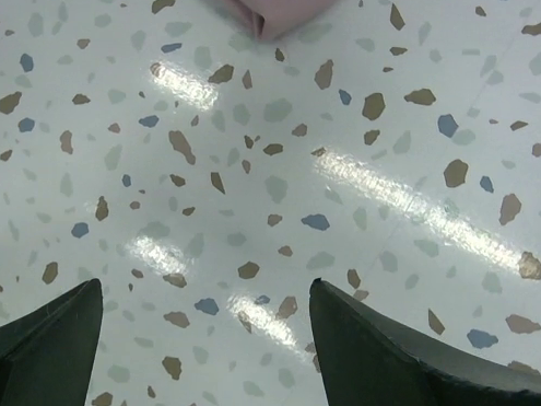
The camera depth at the pink fabric @ <271, 0> is 31cm.
In the photo, the pink fabric @ <271, 0> is found to the right of the gripper.
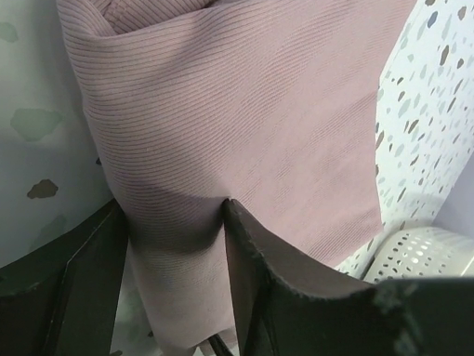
The camera depth at the basket @ <421, 251> is 43cm.
In the photo, the basket @ <421, 251> is found to the right of the gripper.
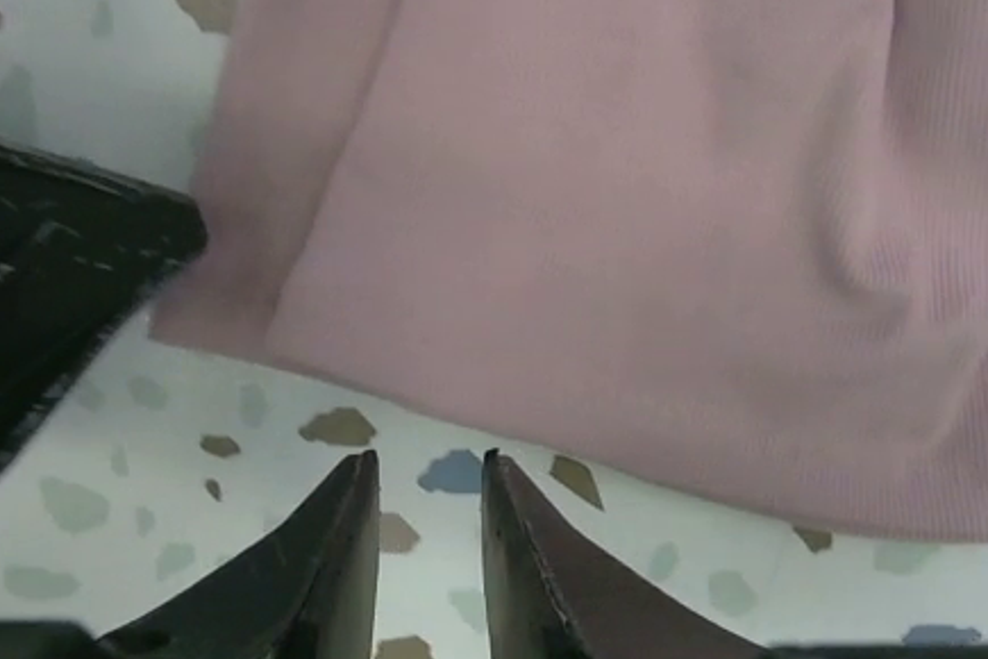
The camera depth at the pink fabric @ <657, 142> is 20cm.
In the photo, the pink fabric @ <657, 142> is found to the right of the gripper.
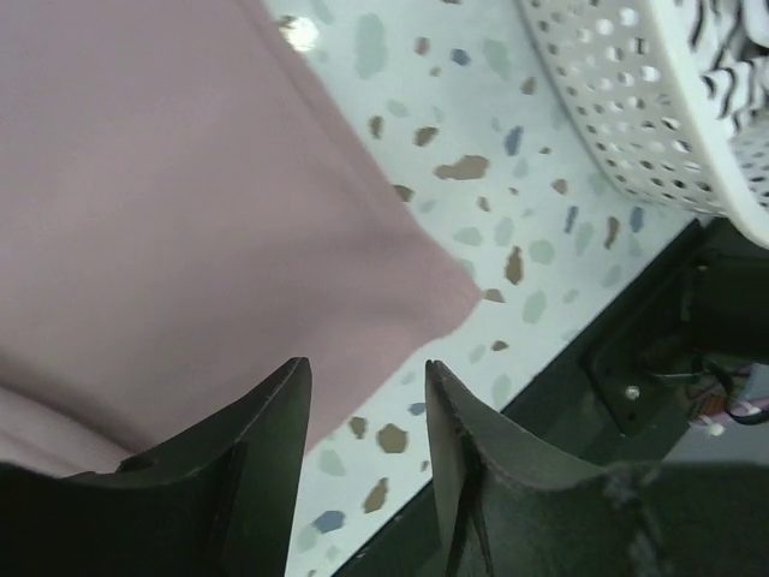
The camera depth at the pink fabric @ <204, 231> is 19cm.
In the photo, the basket @ <618, 59> is found to the right of the gripper.
